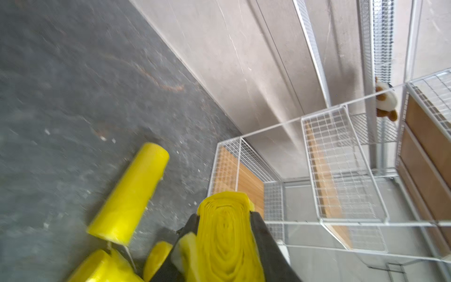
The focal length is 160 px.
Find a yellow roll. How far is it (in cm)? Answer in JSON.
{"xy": [113, 225], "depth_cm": 19.4}
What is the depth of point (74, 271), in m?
0.188
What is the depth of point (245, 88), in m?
0.502
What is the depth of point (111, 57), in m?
0.283
